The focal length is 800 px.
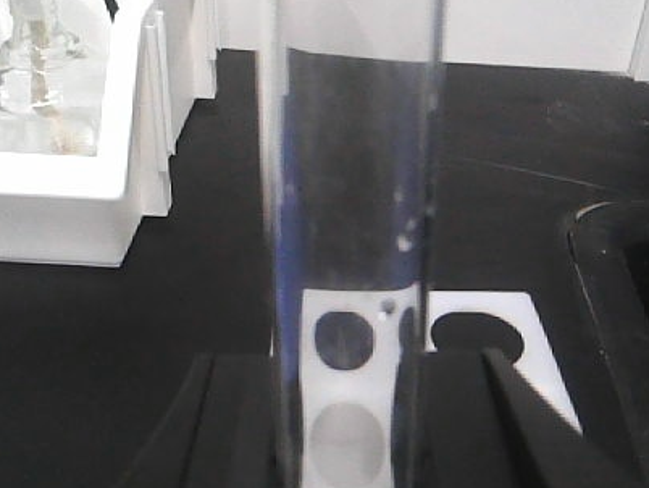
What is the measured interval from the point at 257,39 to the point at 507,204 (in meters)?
0.25

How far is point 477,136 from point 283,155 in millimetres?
415

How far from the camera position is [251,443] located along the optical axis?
0.304ft

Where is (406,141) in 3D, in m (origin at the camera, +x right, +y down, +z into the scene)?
(0.009, -0.011, 0.087)

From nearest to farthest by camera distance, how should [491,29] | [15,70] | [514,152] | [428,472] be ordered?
[428,472] < [15,70] < [514,152] < [491,29]

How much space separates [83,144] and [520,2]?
0.32 meters

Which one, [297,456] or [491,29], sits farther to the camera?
[491,29]

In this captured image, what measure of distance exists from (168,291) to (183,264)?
0.02m

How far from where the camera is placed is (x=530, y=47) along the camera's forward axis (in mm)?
572

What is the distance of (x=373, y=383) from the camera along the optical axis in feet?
0.33

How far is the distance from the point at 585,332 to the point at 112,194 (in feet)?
0.68

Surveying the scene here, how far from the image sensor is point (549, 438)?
0.09 m

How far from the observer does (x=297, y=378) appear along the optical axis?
99 millimetres

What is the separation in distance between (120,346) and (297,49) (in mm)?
270

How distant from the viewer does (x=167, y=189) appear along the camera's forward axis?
1.303 feet

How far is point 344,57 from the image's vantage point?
0.08 m

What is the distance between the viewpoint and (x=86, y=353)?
1.082ft

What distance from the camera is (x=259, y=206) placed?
418 millimetres

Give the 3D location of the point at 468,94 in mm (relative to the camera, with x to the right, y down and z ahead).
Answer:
(98, -101, 536)

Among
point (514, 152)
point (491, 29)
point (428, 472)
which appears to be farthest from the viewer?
point (491, 29)

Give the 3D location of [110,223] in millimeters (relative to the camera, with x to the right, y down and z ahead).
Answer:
(-94, -9, 355)

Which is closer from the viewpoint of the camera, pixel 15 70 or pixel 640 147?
pixel 15 70

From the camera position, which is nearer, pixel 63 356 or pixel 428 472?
pixel 428 472
